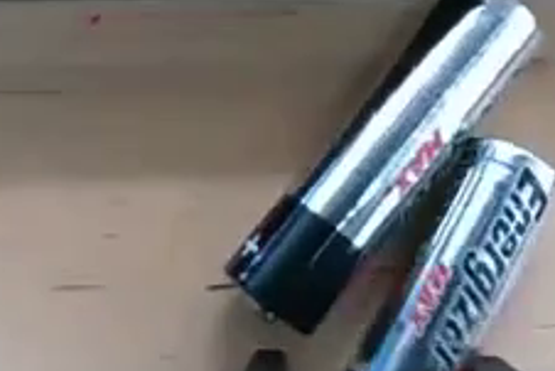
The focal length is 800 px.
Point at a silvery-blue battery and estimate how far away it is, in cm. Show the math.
Location: (332, 219)
Edges: (350, 123), (428, 186)
Size in pixels = sqrt((428 - 350)^2 + (186 - 123)^2) = 100 px
True size: about 1.1 cm
Distance = focal length * true size / size in pixels = 800 * 1.1 / 100 = 8.8 cm
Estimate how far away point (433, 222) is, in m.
0.097
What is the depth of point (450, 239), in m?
0.090
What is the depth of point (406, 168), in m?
0.089
